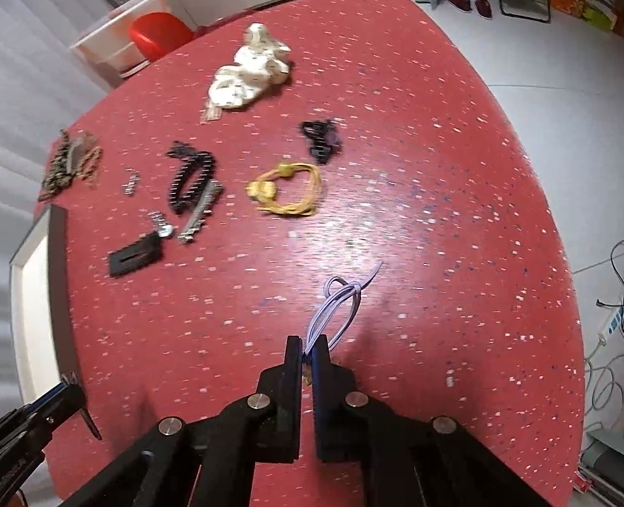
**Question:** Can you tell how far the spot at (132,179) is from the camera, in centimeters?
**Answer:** 28.3

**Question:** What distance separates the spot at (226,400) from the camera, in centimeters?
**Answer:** 19.6

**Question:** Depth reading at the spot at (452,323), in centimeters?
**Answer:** 17.6

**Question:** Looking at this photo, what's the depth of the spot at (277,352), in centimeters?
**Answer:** 19.9

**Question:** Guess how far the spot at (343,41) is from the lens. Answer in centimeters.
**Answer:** 26.6

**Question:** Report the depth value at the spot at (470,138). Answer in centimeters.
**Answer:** 20.5

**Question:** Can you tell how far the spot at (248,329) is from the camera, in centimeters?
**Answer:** 20.7

